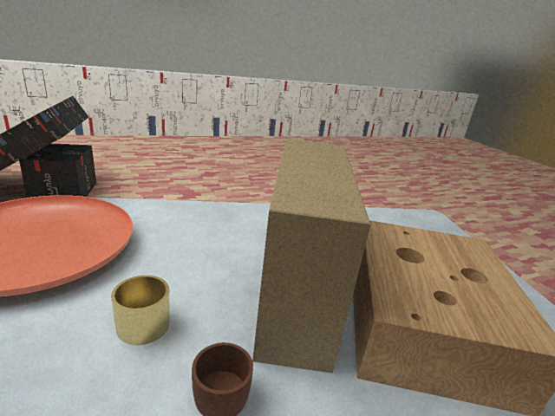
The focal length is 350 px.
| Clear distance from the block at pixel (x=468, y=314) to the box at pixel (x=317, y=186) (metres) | 0.019 |
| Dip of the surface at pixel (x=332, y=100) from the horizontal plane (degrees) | 90 |
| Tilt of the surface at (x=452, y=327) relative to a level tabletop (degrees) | 0 |
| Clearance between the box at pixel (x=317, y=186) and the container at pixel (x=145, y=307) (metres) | 0.077 |
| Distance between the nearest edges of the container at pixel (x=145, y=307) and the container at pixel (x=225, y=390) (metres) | 0.054 |
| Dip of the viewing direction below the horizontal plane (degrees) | 26 |
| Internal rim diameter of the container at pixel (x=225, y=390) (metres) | 0.037 |
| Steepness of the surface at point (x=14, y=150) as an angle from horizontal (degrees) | 90 |
